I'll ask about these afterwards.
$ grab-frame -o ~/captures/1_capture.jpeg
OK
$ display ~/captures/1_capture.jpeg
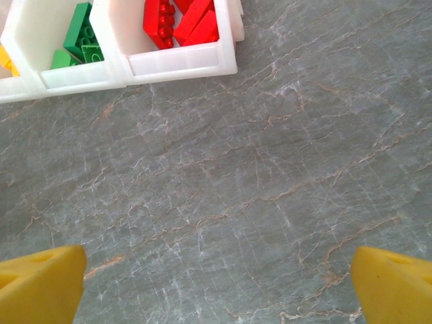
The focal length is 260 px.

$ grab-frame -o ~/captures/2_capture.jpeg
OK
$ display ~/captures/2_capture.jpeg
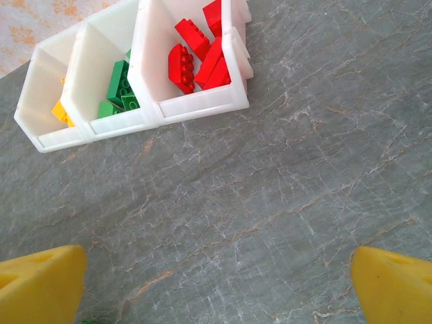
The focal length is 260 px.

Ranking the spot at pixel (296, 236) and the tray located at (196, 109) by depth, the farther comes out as the tray located at (196, 109).
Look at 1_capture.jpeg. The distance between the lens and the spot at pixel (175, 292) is 23cm.
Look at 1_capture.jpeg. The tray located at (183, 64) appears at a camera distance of 25cm.
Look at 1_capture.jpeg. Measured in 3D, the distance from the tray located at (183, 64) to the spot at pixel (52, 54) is 18cm.
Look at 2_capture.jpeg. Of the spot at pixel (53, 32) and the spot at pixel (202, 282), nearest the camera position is the spot at pixel (202, 282).
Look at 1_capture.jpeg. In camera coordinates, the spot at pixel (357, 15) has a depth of 24cm.
